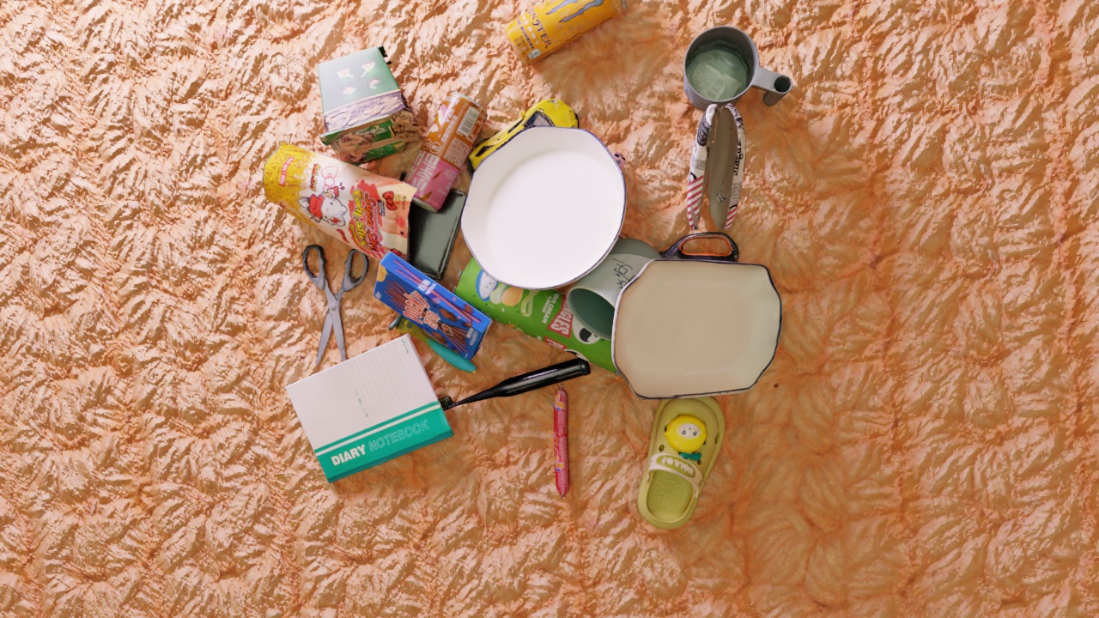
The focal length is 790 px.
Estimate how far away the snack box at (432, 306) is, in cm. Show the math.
Opposite edges: (378, 270), (482, 340)
Physical span across the line of sight ≈ 16.0 cm
Span in pixels = √((482 − 378)² + (340 − 270)²) = 125 px
Distance = focal length × physical span ÷ span in pixels = 790 × 16.0 ÷ 125 = 101.1 cm
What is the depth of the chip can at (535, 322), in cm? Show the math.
Opposite edges: (459, 277), (610, 343)
Physical span across the line of sight ≈ 21.0 cm
Span in pixels = √((610 − 459)² + (343 − 277)²) = 165 px
Distance = focal length × physical span ÷ span in pixels = 790 × 21.0 ÷ 165 = 100.5 cm
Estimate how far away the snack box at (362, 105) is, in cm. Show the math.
Opposite edges: (344, 55), (377, 159)
Physical span across the line of sight ≈ 13.7 cm
Span in pixels = √((377 − 344)² + (159 − 55)²) = 109 px
Distance = focal length × physical span ÷ span in pixels = 790 × 13.7 ÷ 109 = 99.3 cm
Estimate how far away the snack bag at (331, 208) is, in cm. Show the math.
Opposite edges: (263, 177), (409, 226)
Physical span across the line of sight ≈ 19.7 cm
Span in pixels = √((409 − 263)² + (226 − 177)²) = 154 px
Distance = focal length × physical span ÷ span in pixels = 790 × 19.7 ÷ 154 = 101.1 cm
